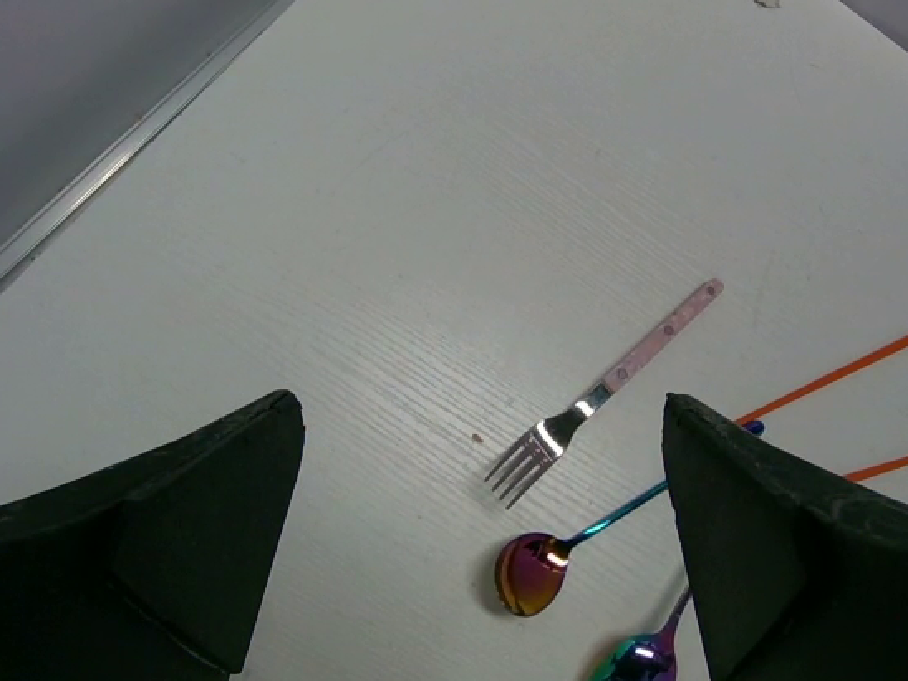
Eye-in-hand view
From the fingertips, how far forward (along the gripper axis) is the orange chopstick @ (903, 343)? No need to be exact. 22 cm
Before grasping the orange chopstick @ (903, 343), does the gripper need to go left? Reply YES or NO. NO
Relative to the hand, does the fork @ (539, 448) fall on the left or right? right
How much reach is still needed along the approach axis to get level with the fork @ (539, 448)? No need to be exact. 11 cm
